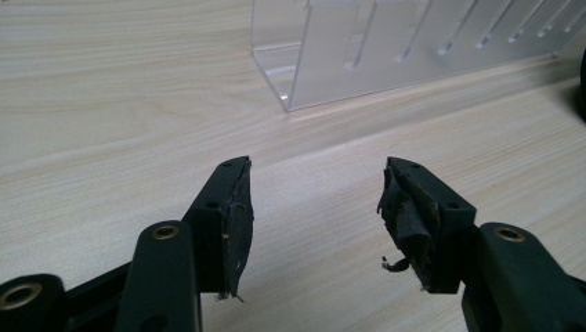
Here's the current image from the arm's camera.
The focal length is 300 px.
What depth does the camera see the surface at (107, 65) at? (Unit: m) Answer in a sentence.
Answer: The image puts the surface at (107, 65) at a depth of 0.195 m.
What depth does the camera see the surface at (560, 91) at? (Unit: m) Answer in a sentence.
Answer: The image puts the surface at (560, 91) at a depth of 0.265 m.
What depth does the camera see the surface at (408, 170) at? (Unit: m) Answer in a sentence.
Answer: The image puts the surface at (408, 170) at a depth of 0.094 m.
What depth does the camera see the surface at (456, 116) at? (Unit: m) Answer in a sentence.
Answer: The image puts the surface at (456, 116) at a depth of 0.223 m.
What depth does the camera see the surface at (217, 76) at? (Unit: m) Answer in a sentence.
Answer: The image puts the surface at (217, 76) at a depth of 0.206 m.
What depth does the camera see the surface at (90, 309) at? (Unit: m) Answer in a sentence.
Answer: The image puts the surface at (90, 309) at a depth of 0.059 m.
